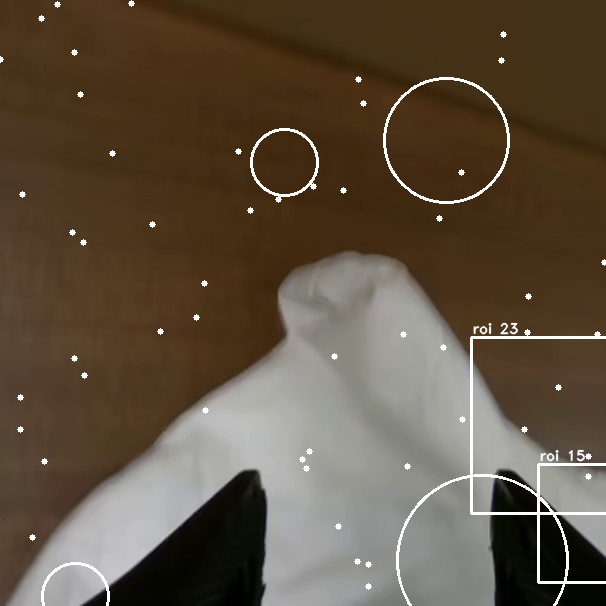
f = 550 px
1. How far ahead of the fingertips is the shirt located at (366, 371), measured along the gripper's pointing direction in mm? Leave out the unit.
154
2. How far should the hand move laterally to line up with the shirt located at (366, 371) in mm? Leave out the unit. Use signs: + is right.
-8
